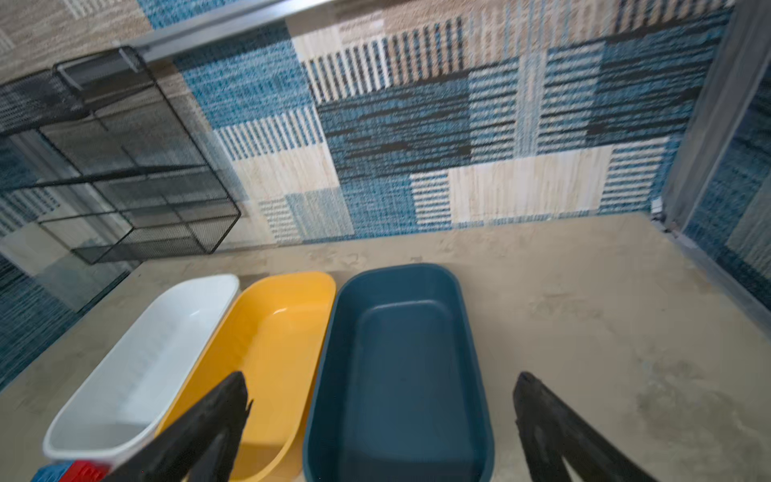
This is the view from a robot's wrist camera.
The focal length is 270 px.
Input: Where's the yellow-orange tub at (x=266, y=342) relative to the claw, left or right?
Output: Left
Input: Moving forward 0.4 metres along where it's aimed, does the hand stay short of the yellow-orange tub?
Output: No
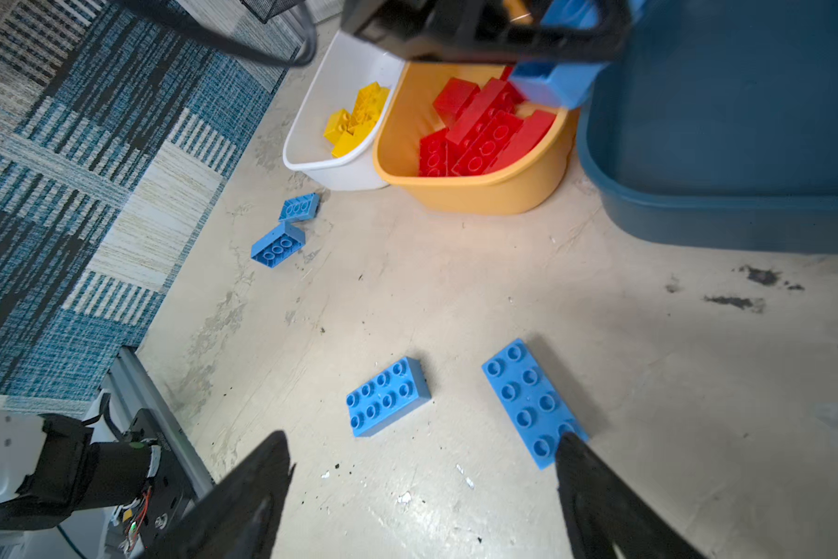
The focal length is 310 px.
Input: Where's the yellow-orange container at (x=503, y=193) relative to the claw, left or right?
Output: Right
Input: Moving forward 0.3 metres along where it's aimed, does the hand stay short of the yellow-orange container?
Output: No
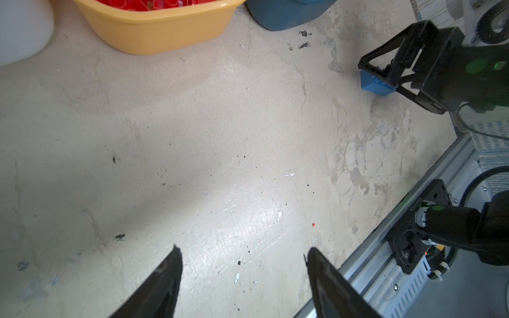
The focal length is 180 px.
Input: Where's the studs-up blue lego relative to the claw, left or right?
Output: Right
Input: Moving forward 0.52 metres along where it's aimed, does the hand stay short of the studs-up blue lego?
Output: No
